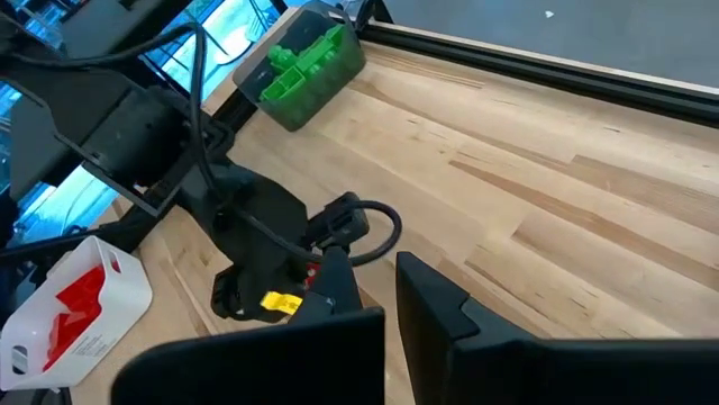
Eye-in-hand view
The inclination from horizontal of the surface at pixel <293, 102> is 88 deg.
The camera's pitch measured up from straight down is 40 deg.
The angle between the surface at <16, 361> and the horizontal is 89 deg.
